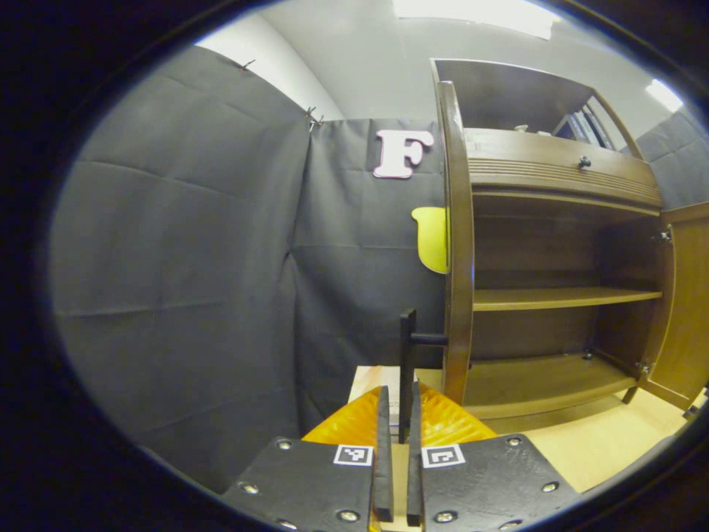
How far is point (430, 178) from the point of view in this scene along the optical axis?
1.030 m

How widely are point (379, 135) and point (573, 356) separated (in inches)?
58.78

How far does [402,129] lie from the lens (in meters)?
1.130

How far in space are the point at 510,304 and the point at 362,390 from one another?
0.439 m

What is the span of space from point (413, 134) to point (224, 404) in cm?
161.0

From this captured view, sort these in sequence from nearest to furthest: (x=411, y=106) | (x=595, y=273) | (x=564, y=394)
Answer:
(x=564, y=394)
(x=595, y=273)
(x=411, y=106)

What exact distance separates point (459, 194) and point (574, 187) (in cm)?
38.7

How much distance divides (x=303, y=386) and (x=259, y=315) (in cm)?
48.0

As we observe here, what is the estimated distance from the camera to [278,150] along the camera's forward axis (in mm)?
937

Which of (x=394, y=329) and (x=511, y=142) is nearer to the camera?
(x=511, y=142)

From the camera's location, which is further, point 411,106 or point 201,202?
point 411,106

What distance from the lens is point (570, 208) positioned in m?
0.366

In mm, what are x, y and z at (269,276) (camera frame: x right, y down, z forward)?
(-330, 45, 867)

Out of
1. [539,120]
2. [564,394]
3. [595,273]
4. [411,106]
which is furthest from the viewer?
[411,106]

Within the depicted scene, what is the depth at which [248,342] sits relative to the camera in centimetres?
73.0

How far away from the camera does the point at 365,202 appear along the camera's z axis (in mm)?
1055

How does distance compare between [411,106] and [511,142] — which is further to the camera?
[411,106]

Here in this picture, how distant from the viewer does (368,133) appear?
3.731 ft

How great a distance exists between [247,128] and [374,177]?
0.665 m

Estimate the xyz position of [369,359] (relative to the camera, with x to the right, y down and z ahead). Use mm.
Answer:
(57, 494, 1026)

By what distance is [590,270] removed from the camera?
50.9cm

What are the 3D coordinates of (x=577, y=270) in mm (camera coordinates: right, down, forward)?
(742, 12, 531)

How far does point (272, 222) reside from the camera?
2.967 ft
